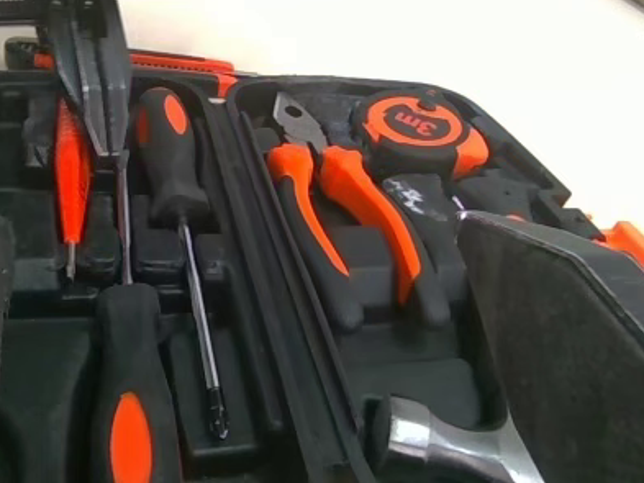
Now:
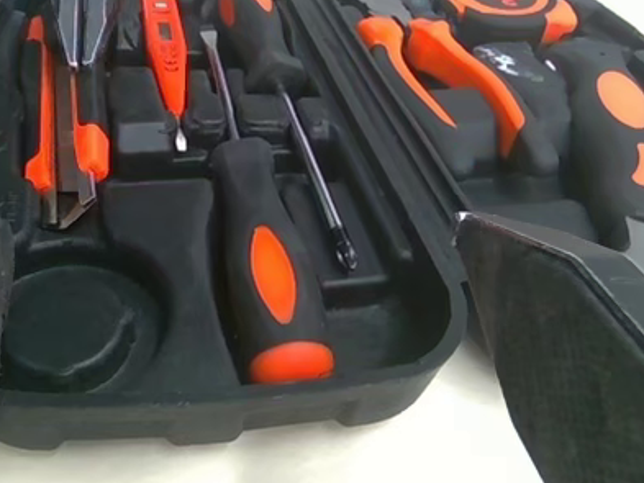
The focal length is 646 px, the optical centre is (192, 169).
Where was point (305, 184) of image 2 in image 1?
[192, 331]
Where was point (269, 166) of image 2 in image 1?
[153, 316]
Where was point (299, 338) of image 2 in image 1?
out of view
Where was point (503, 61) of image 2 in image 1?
[411, 196]
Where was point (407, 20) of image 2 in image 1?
[321, 147]
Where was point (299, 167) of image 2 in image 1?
[189, 311]
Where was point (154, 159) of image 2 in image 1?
[41, 298]
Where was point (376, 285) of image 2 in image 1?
[246, 455]
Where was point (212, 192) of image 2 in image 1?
[88, 345]
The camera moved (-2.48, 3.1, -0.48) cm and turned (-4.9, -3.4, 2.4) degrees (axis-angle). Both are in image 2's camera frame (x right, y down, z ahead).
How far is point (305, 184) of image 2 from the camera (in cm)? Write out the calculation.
Match in image 1: (192, 331)
Lens distortion: small
With the camera's turn undone = (192, 331) rotated by (4.9, 3.4, -2.4) degrees = (236, 273)
Parallax in y = 273 - 184 = 89 px
Pixels from centre = 273 - 169 = 104 px
Depth = (focal length * move down - pixels from centre * move ahead) / parallax = (646 * 3.1 - 104 * (-0.48)) / 89 = (2002.6 - (-49.92)) / 89 = 2052.52 / 89 = 23.1 cm
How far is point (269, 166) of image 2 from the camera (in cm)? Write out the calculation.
Match in image 1: (153, 316)
Lens distortion: small
With the camera's turn undone = (153, 316) rotated by (4.9, 3.4, -2.4) degrees = (197, 259)
Parallax in y = 259 - 166 = 93 px
Pixels from centre = 259 - 169 = 90 px
Depth = (focal length * move down - pixels from centre * move ahead) / parallax = (646 * 3.1 - 90 * (-0.48)) / 93 = (2002.6 - (-43.2)) / 93 = 2045.8 / 93 = 22.0 cm
